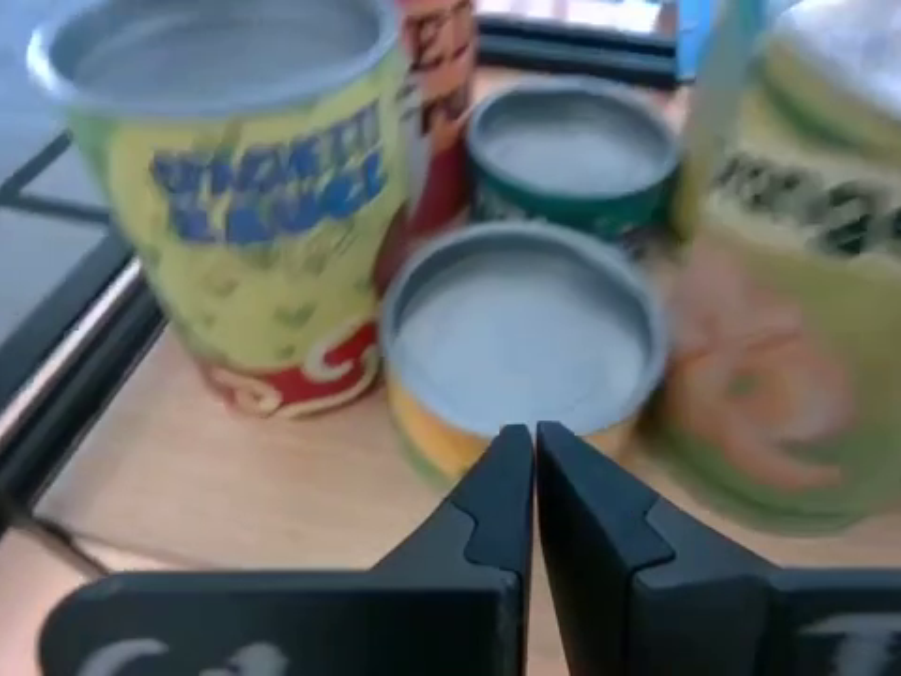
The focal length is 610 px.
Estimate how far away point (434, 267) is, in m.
0.148
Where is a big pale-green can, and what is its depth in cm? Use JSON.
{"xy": [864, 282], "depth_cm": 8.9}
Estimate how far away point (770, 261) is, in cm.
9.8
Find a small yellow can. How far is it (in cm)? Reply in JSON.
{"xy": [520, 348], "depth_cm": 13.9}
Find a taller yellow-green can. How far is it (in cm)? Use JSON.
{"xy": [235, 188], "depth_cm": 10.0}
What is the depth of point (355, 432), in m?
0.155
